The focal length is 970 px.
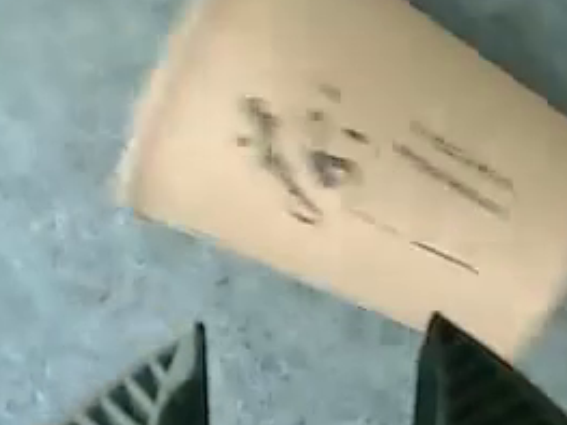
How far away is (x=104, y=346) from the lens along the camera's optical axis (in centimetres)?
26.3

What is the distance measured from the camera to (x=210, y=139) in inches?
7.42

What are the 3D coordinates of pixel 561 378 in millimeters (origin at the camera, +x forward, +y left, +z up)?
(236, -68, -40)

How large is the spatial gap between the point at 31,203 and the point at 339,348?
0.092 metres

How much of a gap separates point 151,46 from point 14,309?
0.082 m

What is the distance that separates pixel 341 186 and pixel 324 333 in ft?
0.221

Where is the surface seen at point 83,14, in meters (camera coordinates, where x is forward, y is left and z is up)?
(0.253, 0.052, 0.051)

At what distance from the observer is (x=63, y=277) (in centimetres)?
26.4

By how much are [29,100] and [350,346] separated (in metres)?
0.107

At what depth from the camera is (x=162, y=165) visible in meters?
0.192

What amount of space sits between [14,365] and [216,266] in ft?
0.219

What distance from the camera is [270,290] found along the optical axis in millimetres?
251

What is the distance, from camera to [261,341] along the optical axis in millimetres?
253

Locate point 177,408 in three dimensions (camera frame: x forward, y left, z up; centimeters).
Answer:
(11.4, 1.2, -2.3)

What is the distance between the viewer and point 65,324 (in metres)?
0.266

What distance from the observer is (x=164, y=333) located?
258 mm

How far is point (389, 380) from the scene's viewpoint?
0.246m
